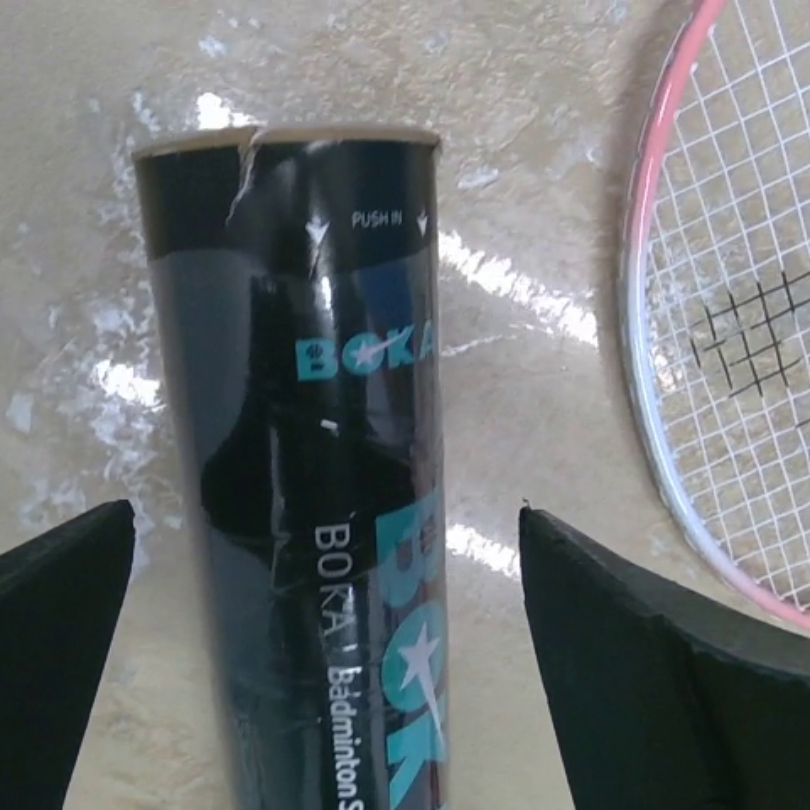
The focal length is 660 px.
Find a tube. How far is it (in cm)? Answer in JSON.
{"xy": [301, 424], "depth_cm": 13.1}
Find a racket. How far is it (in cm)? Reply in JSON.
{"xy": [772, 338], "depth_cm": 19.4}
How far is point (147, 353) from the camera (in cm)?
18.9
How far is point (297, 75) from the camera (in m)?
0.17
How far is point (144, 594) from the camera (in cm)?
21.0
